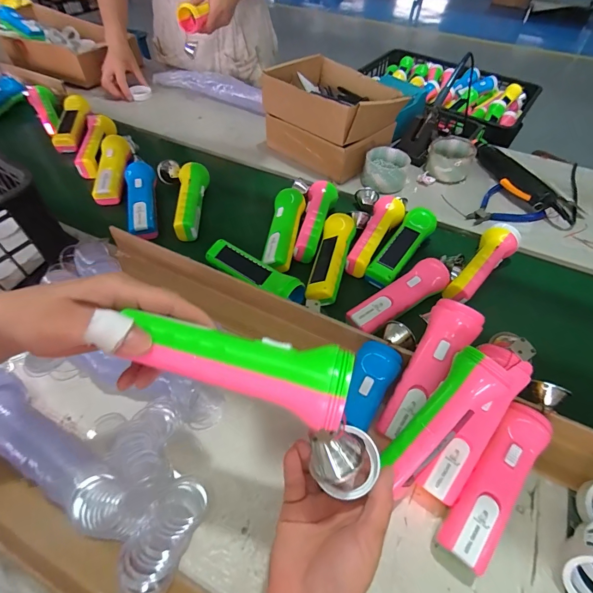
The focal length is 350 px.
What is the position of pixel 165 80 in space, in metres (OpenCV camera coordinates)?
(-0.347, -0.572, 0.930)

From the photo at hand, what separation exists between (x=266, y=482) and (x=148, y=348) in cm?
22.8

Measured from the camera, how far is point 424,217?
569 mm

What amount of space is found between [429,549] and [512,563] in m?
0.077

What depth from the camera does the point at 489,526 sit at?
31.0 cm

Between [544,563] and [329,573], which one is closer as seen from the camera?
[329,573]

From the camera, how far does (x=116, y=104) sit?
870 mm

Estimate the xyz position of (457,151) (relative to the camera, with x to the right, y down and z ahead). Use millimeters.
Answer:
(327, -294, 713)

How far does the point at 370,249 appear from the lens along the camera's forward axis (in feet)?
1.709

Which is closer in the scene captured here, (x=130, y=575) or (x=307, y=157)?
(x=130, y=575)

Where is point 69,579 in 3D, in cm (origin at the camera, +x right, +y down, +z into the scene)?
(-20.1, 25.2, 31.1)

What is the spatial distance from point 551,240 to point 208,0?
0.892m

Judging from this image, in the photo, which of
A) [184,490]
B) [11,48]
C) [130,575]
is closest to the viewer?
[130,575]

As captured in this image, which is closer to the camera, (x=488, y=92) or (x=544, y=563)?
(x=544, y=563)

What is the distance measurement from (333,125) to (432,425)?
0.507m

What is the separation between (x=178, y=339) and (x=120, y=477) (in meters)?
0.227

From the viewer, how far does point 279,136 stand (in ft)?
2.362

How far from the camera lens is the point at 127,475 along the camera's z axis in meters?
0.355

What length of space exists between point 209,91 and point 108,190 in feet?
1.531

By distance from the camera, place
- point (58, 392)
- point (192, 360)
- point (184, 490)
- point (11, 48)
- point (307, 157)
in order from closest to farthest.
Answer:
point (192, 360), point (184, 490), point (58, 392), point (307, 157), point (11, 48)

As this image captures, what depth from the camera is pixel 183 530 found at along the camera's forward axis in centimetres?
32.6

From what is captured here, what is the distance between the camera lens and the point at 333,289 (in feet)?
1.605

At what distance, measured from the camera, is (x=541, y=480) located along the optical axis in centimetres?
36.0
